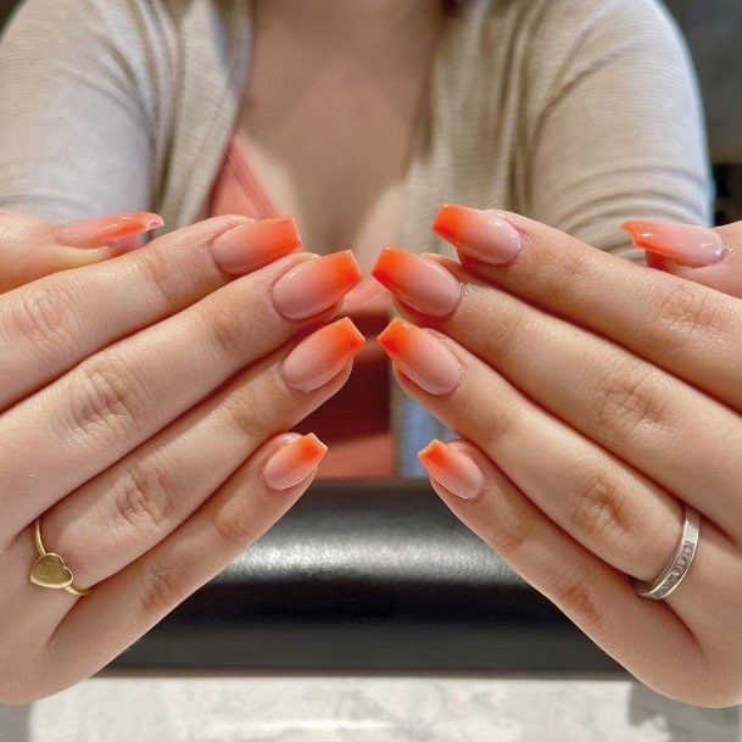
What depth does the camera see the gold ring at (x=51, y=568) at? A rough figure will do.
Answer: About 21 centimetres.
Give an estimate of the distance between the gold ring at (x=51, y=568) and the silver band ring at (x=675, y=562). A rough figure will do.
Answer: Straight line: 12 centimetres.
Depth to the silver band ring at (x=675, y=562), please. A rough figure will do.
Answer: It's 21 centimetres away.
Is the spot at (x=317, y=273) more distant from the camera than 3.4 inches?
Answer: Yep.
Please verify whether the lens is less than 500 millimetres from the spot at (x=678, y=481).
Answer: Yep.
